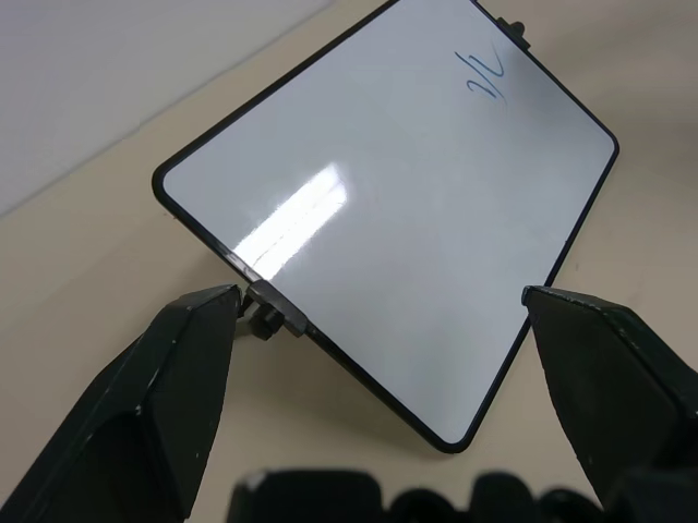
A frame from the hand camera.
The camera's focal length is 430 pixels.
1. Report the depth value at point 459,444. In centimeters, please. Leave out the unit.
20.3
2. I'm wondering how far point 566,240 is from point 507,169. In centimeters, please. Leave out the unit.
6.0
3. How far apart are point 459,444 and point 356,186 in real space, point to point? In centimeters, please. Leave out the unit.
13.8
4. Quick one: depth of point 566,240? In centimeters, please. Leave out the unit.
27.9
